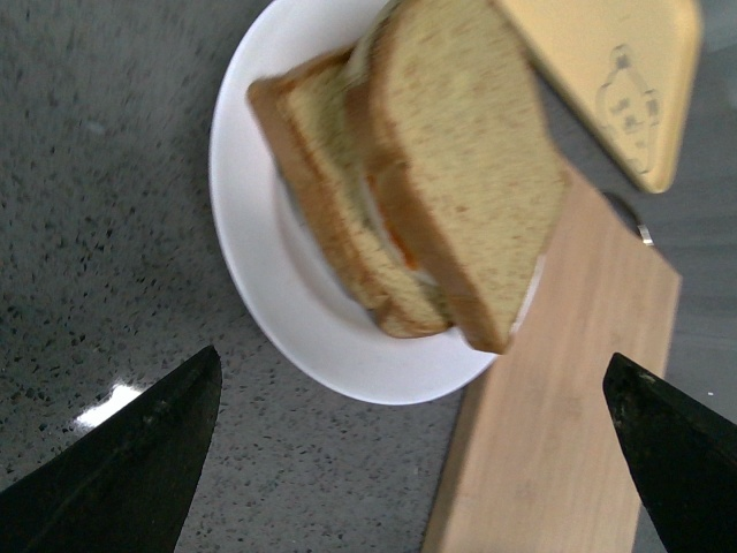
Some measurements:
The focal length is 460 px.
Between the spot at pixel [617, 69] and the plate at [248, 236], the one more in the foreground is the plate at [248, 236].
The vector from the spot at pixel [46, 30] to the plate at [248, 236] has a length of 3.8 inches.
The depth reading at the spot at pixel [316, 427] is 8.5 inches.
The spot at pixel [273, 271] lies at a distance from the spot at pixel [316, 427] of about 3.2 inches.
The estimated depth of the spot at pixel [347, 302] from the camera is 8.5 inches.
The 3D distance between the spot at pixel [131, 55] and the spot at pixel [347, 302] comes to 5.1 inches.
